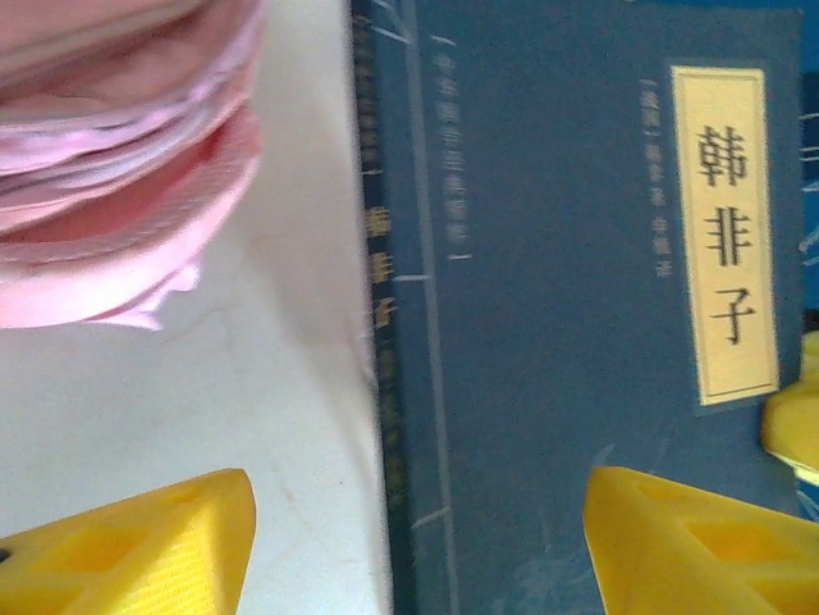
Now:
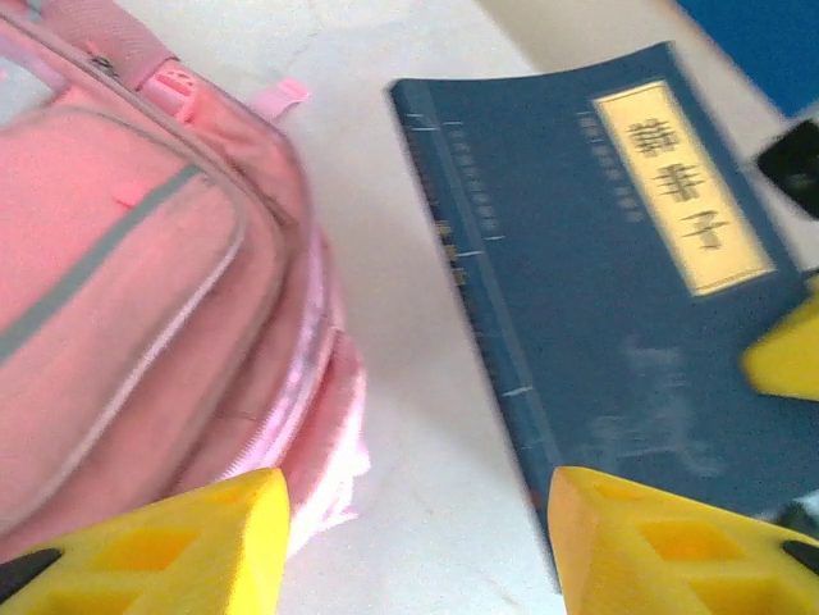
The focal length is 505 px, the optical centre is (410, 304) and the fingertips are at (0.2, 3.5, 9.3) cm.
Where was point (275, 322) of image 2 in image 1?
[177, 39]
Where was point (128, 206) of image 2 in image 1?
out of view
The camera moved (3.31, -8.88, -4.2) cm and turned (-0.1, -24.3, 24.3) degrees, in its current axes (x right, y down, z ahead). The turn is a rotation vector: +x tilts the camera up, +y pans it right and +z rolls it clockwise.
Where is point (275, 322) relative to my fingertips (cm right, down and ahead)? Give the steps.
Same point in image 1: (177, 39)
Lens distortion: small
Corrected for the turn = (177, 39) rotated by (0.1, 24.3, -24.3) degrees = (325, 134)
Shift in y = 134 − 322 = -188 px
Pixels from centre = 134 − 304 = -170 px
Depth = (focal length × move down − pixels from centre × move ahead) / shift = (505 × (-8.88) − (-170) × (-4.2)) / (-188) = (-4484.4 − 714) / (-188) = -5198.4 / (-188) = 27.7 cm
Right of the camera = (x − centre x) × depth / focal length = (275 − 410) × 27.7 / 505 = -7.4 cm
Down from the camera = (y − centre y) × depth / focal length = (322 − 304) × 27.7 / 505 = 1.0 cm
Offset = (right, down, depth) − fingertips = (-7.4, 1.0, 27.7) − (0.2, 3.5, 9.3) = (-7.6, -2.5, 18.4) cm
Between the fingers? no
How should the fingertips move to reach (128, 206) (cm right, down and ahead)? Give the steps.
Same point in image 1: out of view, so can't triangulate
Depth by eye ≈ 27.5 cm
Right of the camera ≈ -15.5 cm
Down from the camera ≈ -5.4 cm
Offset = (right, down, depth) − fingertips = (-15.5, -5.4, 27.5) − (0.2, 3.5, 9.3) = (-15.7, -8.9, 18.2) cm
Between the fingers? no
